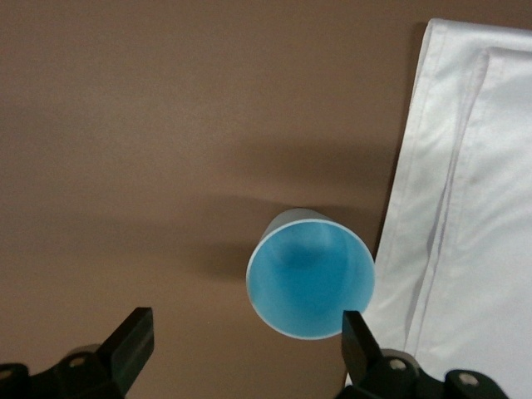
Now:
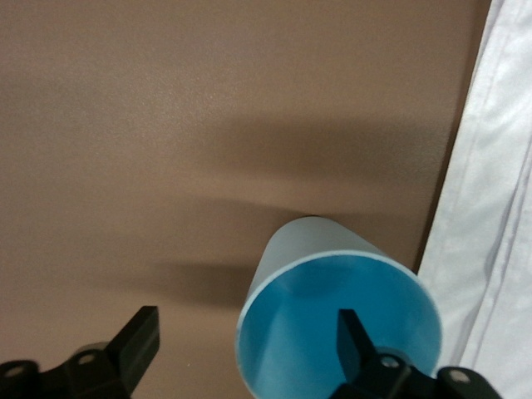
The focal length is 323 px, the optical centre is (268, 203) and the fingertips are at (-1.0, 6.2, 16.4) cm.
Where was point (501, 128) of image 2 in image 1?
[431, 144]
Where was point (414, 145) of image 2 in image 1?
[371, 157]
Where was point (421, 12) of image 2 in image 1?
[372, 67]
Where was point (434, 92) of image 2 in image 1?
[383, 120]
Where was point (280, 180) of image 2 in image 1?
[276, 182]
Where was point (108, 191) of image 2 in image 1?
[152, 191]
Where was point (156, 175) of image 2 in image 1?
[188, 179]
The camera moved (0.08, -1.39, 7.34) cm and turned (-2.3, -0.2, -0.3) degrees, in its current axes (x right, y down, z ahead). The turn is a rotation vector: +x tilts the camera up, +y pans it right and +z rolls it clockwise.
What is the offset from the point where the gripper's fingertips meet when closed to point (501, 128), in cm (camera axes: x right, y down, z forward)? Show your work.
In image 1: (431, 144)
Lens distortion: small
With the camera's turn undone = (431, 144) rotated by (2.3, 0.2, 0.3) degrees = (434, 131)
Disparity in x = 434 - 501 = -67 px
Pixels from centre = 434 - 268 = 166 px
Depth = (focal length · move right - pixels from centre · move ahead) / disparity = (323 · 0.08 - 166 · 7.34) / (-67) = (25.84 - 1218.44) / (-67) = -1192.6 / (-67) = 17.8 cm
Right of the camera ≈ 13.0 cm
Down from the camera ≈ -4.2 cm
From the fingertips = (right, down, depth) - fingertips = (13.0, -4.2, 17.8) - (-1.0, 6.2, 16.4) = (14.0, -10.4, 1.4) cm
Between the fingers? no
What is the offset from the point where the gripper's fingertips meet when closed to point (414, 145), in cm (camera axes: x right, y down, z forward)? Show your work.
In image 1: (371, 157)
Lens distortion: small
With the camera's turn undone = (371, 157) rotated by (2.3, 0.2, 0.3) degrees = (373, 144)
Disparity in x = 373 - 414 = -41 px
Pixels from centre = 373 - 268 = 105 px
Depth = (focal length · move right - pixels from centre · move ahead) / disparity = (323 · 0.08 - 105 · 7.34) / (-41) = (25.84 - 770.7) / (-41) = -744.86 / (-41) = 18.2 cm
Right of the camera = (x - centre x) · depth / focal length = (414 - 268) · 18.2 / 323 = 8.2 cm
Down from the camera = (y - centre y) · depth / focal length = (145 - 203) · 18.2 / 323 = -3.3 cm
From the fingertips = (right, down, depth) - fingertips = (8.2, -3.3, 18.2) - (-1.0, 6.2, 16.4) = (9.2, -9.5, 1.8) cm
Between the fingers? no
